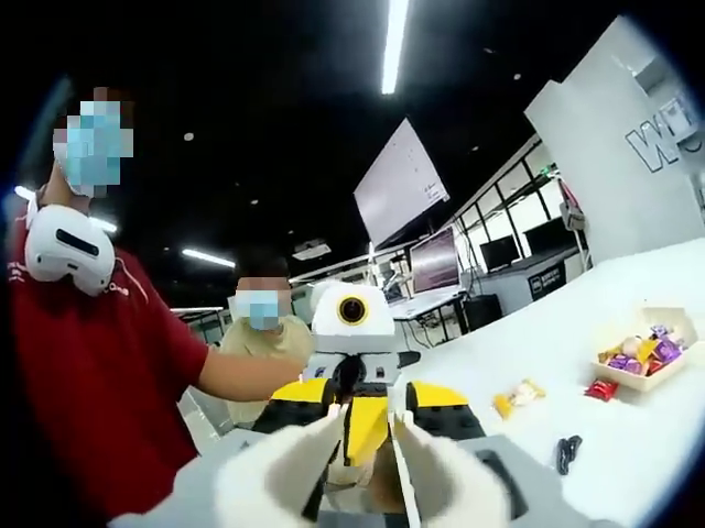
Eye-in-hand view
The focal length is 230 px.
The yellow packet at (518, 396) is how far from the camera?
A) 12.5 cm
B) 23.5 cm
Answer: B
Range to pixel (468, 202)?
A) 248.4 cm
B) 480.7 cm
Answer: B
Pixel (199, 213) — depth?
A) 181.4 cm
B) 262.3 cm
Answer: B
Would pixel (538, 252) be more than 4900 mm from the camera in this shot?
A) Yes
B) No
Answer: B
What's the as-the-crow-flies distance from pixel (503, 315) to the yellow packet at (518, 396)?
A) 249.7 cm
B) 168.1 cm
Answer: A
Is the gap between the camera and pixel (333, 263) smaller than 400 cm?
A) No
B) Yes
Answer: A
